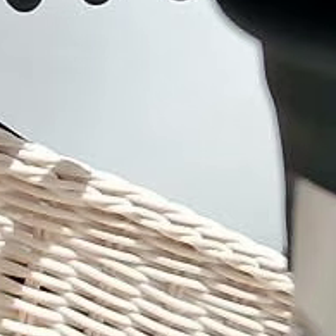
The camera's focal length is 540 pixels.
Of the two, the spot at pixel x=190, y=324 and the spot at pixel x=295, y=55, which one is farther back?
Answer:
the spot at pixel x=190, y=324
How much distance separates the camera from the spot at pixel x=311, y=235 in cm?
Answer:
8.6 centimeters
What distance is there between the spot at pixel x=186, y=99 and the spot at pixel x=190, y=324 in cm?
Answer:
166.8 centimeters
Figure out whether the spot at pixel x=186, y=99 or the spot at pixel x=202, y=283 is nearer the camera.
Answer:
the spot at pixel x=202, y=283
What is the depth value of the spot at pixel x=264, y=295 in cm?
Answer:
24.0 centimeters
Compute the depth of the spot at pixel x=95, y=185 in camera coordinates. Give it in cm.
Answer:
20.8 centimeters
How far do you reckon the spot at pixel x=311, y=235 is from the spot at pixel x=295, y=55 in cm?
Answer:
3.0 centimeters
